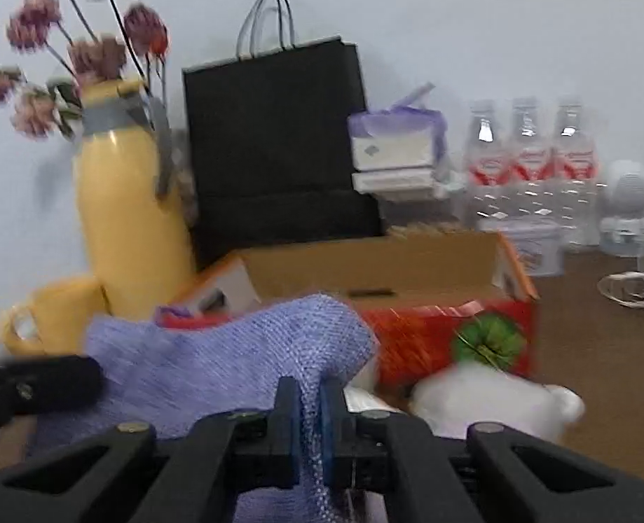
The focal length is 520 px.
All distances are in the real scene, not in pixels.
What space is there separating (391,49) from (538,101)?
0.723 ft

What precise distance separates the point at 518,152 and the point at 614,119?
159mm

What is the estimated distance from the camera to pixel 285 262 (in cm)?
65.1

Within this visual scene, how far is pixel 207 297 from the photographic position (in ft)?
1.771

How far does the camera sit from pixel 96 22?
2.574ft

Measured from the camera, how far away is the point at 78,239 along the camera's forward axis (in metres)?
0.943

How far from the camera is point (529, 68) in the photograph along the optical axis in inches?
25.70

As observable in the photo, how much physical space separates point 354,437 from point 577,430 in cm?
29.1

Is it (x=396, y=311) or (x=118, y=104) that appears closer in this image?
(x=396, y=311)

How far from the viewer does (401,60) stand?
697 millimetres

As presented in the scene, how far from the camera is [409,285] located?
2.051 ft

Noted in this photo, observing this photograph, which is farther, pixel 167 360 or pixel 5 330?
pixel 5 330

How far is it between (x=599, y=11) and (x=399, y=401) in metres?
0.601

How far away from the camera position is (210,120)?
2.285 ft

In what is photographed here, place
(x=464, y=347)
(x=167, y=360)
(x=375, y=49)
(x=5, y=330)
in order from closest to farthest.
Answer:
(x=167, y=360) → (x=464, y=347) → (x=5, y=330) → (x=375, y=49)

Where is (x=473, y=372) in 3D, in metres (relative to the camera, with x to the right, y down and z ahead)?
(0.104, 0.076, 0.342)

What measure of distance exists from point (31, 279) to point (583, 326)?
3.431ft

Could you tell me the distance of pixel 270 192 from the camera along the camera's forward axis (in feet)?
2.290

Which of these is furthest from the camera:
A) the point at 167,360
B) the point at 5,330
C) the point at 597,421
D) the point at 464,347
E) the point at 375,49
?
the point at 375,49

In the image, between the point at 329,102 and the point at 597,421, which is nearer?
the point at 597,421

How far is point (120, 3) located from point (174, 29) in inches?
5.02

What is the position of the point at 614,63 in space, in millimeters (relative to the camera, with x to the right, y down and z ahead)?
(414, -278, 615)

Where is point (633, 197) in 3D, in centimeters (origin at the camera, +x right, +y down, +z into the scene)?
(41.8, -8.6, 60.9)
